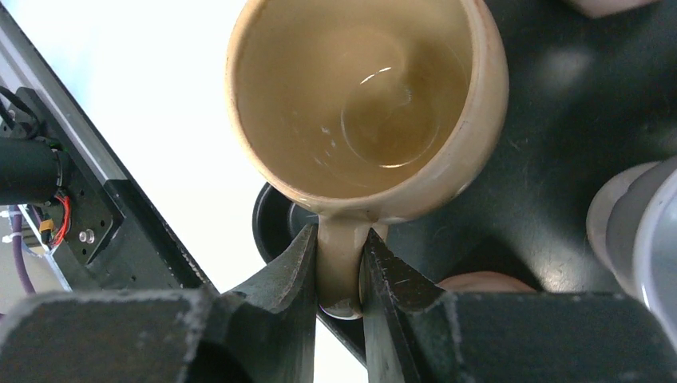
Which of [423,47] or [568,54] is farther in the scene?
[568,54]

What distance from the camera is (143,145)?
0.31m

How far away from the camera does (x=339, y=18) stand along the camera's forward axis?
134 mm

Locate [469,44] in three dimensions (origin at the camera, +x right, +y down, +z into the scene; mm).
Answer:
(40, -47, 108)

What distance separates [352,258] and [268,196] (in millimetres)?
129

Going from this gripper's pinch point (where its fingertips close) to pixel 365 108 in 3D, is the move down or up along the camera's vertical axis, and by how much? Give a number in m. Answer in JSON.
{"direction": "up", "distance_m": 0.055}

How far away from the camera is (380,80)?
0.15 m

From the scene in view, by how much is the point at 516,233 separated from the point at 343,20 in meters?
0.15

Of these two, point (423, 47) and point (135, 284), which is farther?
point (135, 284)

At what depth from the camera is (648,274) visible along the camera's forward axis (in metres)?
0.10

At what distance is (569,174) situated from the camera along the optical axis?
0.18 meters

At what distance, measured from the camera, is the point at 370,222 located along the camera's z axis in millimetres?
115

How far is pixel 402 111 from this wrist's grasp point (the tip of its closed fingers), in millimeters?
60

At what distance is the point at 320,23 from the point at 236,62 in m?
0.04

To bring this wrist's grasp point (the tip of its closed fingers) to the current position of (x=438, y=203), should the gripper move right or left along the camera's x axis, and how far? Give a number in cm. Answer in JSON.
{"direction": "right", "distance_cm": 3.1}

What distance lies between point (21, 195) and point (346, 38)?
0.34 meters

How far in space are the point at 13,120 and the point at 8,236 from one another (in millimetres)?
132

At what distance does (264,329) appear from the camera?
48 millimetres

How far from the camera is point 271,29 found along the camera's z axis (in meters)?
0.12

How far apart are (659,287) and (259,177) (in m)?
0.23

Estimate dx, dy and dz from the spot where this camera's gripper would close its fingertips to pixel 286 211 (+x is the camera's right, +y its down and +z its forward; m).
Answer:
(-0.039, -0.004, 0.098)

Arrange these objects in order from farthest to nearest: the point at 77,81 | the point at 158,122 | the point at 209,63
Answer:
the point at 77,81 > the point at 158,122 > the point at 209,63

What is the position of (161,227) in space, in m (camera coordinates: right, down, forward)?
(-0.164, 0.032, 0.312)

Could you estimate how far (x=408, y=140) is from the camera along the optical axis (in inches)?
5.91

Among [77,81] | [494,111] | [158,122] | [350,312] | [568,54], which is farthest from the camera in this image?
[77,81]

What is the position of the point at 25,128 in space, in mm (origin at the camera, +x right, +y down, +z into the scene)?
(-322, -66, 346)

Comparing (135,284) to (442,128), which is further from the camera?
(135,284)
